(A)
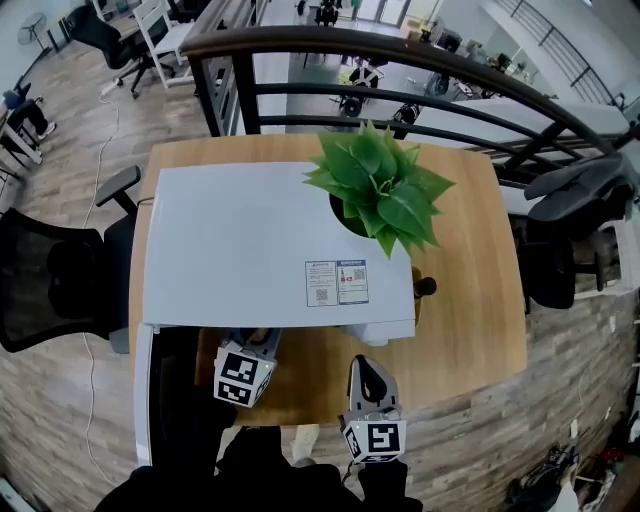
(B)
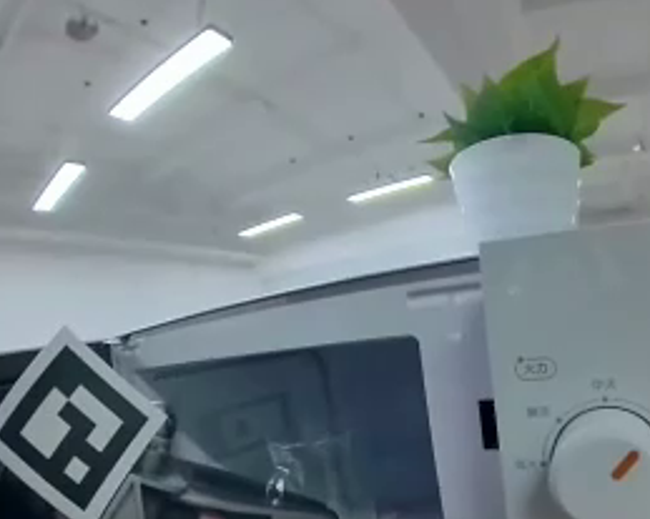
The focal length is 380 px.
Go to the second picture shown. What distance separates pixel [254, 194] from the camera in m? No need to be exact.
7.0
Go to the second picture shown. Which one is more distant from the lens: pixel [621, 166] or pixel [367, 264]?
pixel [367, 264]
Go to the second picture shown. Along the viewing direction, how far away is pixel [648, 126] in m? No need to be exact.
3.8
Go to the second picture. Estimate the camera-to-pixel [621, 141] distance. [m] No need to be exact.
4.3
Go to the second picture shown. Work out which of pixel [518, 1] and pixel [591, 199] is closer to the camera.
pixel [518, 1]
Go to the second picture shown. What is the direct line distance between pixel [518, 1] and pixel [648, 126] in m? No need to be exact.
2.8
